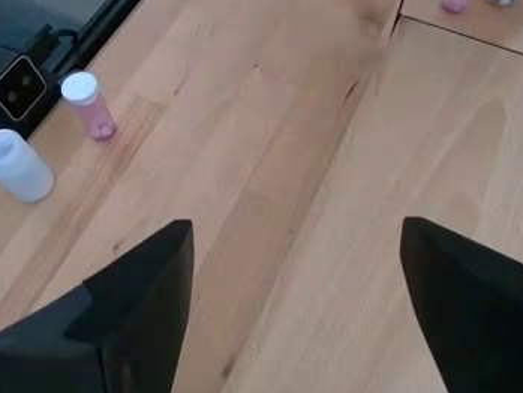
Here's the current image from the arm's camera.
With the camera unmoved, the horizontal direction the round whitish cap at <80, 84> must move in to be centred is right.
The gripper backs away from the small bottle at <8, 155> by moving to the right.
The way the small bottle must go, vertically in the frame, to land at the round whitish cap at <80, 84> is up.
